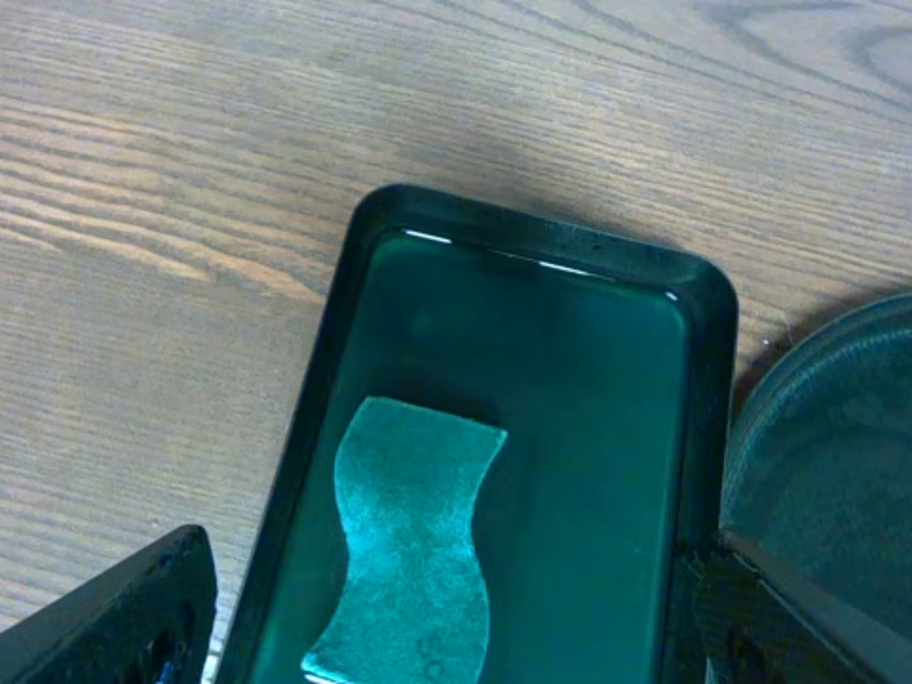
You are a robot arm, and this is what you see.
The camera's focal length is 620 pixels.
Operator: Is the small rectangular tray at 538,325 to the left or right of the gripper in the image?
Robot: Right
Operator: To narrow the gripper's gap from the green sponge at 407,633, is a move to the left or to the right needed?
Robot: Left
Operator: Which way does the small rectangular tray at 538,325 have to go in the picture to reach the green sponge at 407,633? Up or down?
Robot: Down
